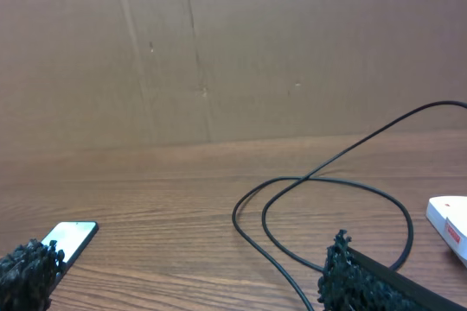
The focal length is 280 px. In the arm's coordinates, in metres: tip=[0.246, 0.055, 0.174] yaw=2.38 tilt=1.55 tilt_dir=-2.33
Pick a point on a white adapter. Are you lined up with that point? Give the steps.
White adapter: at (449, 208)
Where the gripper would land if lowered vertically: below the image
Offset right in the image: about 0.260 m
Offset up in the image: about 0.183 m
Image right, in the arm's axes = (cos(yaw), sin(yaw)) = (cos(2.38), sin(2.38)) = (-0.724, 0.690)
Image up, in the arm's axes = (-sin(yaw), cos(yaw)) = (-0.690, -0.724)
Move = offset right * image right + offset up * image up = 0.260 * (-0.724, 0.690) + 0.183 * (-0.690, -0.724) = (-0.315, 0.047) m
Target = tip + move = (0.246, 0.055) + (-0.315, 0.047) = (-0.069, 0.102) m
Length of the move = sqrt((-0.315)^2 + 0.047^2) = 0.318 m
Lined up (within 0.02 m)? 0.318 >= 0.02, so no
